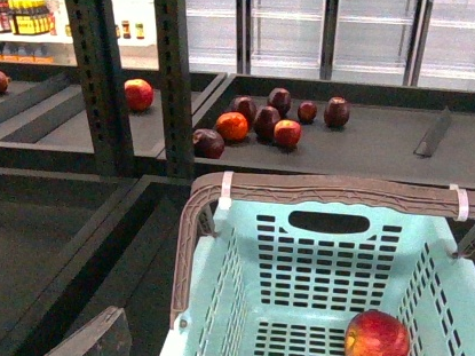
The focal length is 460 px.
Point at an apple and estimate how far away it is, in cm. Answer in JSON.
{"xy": [375, 341], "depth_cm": 54.9}
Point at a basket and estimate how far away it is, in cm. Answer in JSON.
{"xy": [248, 311], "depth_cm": 65.8}
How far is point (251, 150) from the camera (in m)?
1.216
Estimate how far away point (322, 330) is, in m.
0.652
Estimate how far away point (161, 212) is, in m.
0.900
